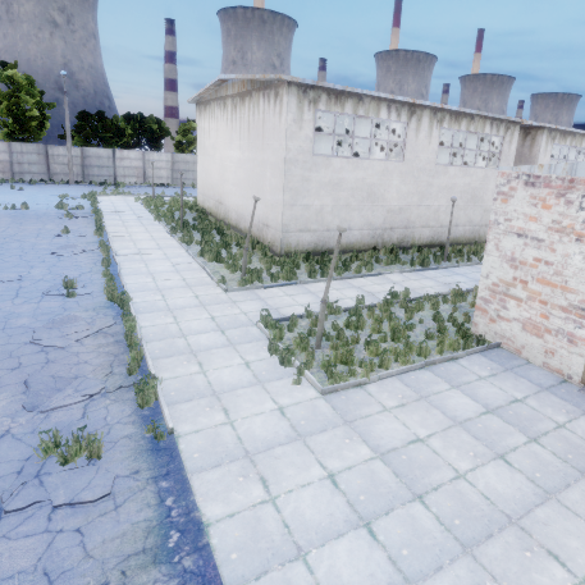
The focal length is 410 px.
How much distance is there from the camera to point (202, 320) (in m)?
12.6

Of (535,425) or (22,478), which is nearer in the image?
(22,478)

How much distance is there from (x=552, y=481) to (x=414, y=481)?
2396 millimetres

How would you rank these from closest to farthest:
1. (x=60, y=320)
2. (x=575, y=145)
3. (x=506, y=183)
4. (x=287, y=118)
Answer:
(x=506, y=183) < (x=60, y=320) < (x=287, y=118) < (x=575, y=145)

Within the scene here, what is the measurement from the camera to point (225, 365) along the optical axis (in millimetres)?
10190

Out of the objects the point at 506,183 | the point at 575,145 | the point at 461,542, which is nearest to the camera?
the point at 461,542

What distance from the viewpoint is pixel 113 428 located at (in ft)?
26.3

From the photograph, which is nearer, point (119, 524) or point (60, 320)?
point (119, 524)

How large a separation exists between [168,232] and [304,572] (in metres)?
20.6

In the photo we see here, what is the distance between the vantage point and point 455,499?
6472mm

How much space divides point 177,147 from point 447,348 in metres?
47.8

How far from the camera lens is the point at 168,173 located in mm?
47491

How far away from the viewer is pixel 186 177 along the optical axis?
48.4 m

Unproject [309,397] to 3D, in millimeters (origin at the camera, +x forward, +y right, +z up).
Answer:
(9006, 407, -2192)

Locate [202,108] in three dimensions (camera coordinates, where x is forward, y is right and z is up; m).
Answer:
(29.44, -6.38, 13.46)

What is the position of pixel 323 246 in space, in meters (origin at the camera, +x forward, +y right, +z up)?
(20.56, 1.63, 2.41)

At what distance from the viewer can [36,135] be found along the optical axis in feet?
144

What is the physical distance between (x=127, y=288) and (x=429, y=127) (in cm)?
1696

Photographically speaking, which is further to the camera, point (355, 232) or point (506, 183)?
point (355, 232)

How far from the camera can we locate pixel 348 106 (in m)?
18.6

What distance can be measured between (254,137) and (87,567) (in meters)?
19.4

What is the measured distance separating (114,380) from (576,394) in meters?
10.5

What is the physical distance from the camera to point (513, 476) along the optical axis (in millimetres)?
6906
